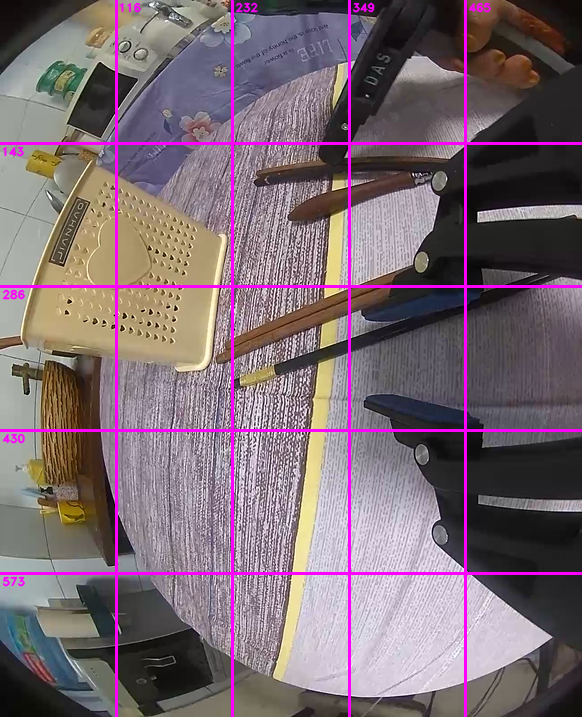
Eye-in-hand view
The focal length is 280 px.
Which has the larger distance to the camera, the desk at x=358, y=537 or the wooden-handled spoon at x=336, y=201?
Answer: the wooden-handled spoon
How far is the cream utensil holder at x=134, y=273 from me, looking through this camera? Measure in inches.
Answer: 6.4 inches
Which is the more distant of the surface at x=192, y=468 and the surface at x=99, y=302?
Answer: the surface at x=192, y=468
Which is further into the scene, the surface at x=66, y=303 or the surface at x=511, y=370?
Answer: the surface at x=66, y=303
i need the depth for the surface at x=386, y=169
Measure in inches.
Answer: 5.7 inches
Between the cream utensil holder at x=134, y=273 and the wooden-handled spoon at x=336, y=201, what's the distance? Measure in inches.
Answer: 5.8 inches
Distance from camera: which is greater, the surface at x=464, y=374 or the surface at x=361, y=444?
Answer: the surface at x=361, y=444
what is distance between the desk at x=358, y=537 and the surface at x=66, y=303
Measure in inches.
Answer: 8.6 inches
